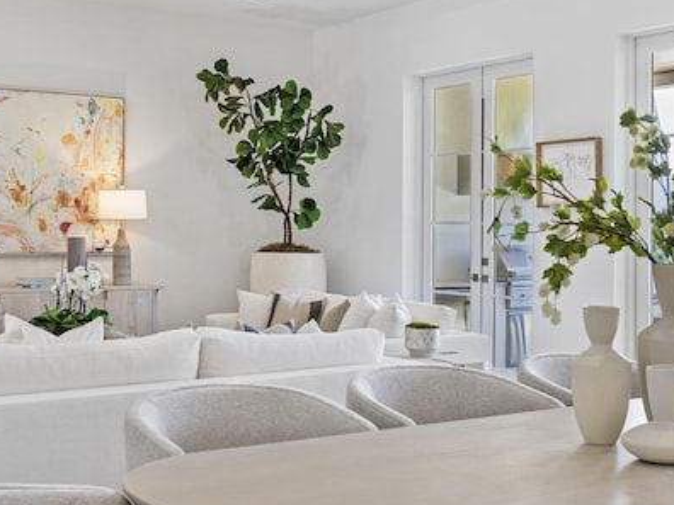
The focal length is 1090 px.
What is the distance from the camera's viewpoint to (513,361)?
7.49 meters

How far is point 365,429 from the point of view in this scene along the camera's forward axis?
2.60 meters

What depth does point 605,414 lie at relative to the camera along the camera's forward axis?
2327 mm

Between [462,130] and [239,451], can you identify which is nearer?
[239,451]

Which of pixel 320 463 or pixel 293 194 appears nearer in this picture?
pixel 320 463

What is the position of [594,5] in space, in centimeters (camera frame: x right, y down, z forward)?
(159, -153, 662)

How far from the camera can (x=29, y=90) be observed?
8107 mm

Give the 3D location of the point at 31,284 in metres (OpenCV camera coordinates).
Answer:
(-2.11, 0.22, 7.72)

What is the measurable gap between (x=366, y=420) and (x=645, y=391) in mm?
675

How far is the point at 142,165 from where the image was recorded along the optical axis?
8.57 m

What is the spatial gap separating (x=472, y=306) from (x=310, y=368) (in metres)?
3.49

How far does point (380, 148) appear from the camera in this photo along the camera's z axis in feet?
28.0

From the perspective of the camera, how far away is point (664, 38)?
20.7 feet

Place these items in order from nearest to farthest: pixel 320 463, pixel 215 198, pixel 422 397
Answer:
pixel 320 463
pixel 422 397
pixel 215 198

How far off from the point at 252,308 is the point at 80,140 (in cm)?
192

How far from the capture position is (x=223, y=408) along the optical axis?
8.59 ft

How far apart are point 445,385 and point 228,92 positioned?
5.86 metres

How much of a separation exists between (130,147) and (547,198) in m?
3.35

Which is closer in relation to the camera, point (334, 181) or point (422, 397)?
point (422, 397)

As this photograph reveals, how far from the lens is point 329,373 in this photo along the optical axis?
14.6 feet

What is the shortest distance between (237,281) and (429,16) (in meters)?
2.69

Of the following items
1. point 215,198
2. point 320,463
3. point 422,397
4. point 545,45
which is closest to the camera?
point 320,463

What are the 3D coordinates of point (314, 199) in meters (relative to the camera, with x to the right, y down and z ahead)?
(-0.19, -0.44, 9.06)
